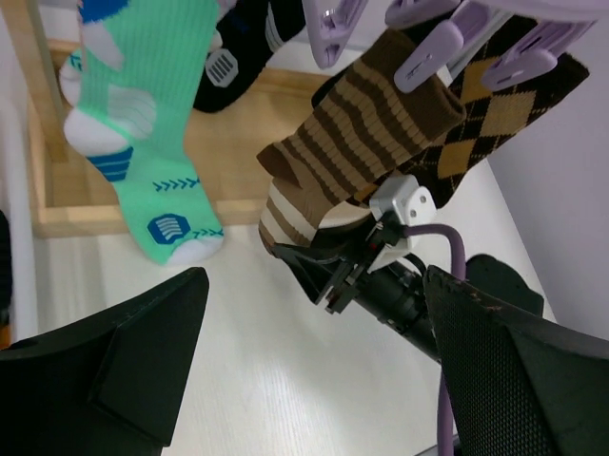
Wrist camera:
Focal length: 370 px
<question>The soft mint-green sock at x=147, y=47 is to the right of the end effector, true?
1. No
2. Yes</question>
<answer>1. No</answer>
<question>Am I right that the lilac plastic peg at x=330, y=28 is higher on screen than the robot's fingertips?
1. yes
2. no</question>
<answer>1. yes</answer>
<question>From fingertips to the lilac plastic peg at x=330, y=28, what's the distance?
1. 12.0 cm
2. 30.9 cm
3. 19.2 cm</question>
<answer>1. 12.0 cm</answer>
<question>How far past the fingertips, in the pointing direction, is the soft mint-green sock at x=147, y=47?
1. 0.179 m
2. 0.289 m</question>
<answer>1. 0.179 m</answer>
